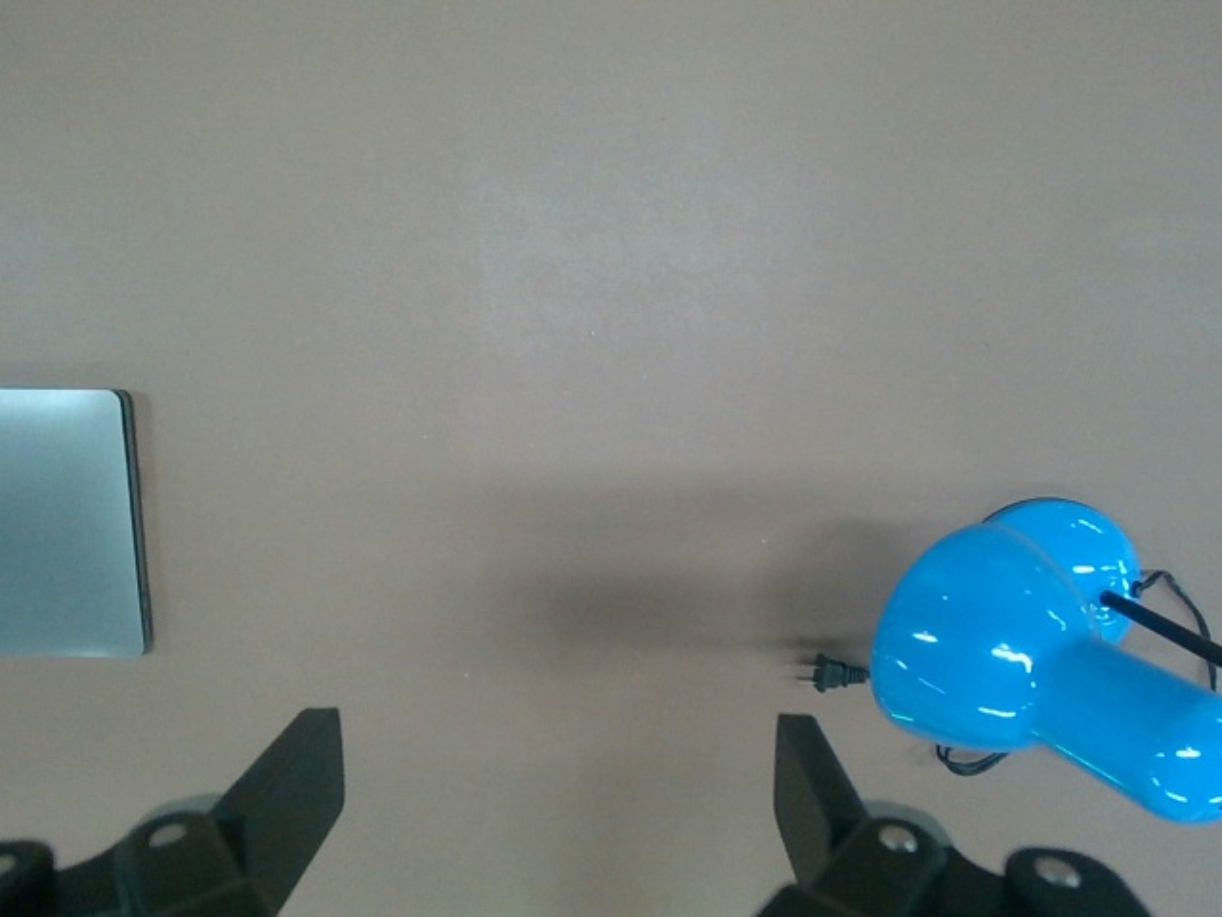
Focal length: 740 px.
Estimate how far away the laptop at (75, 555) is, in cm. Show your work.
Actual span: about 21.2 cm
Opposite edges: (75, 390), (75, 656)
Span in the image = 656 - 390 = 266 px
Distance = focal length * actual span / span in the image = 740 * 21.2 / 266 = 59.0 cm
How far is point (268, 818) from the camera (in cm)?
11.7
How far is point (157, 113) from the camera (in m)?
0.529
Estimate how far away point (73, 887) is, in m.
0.101
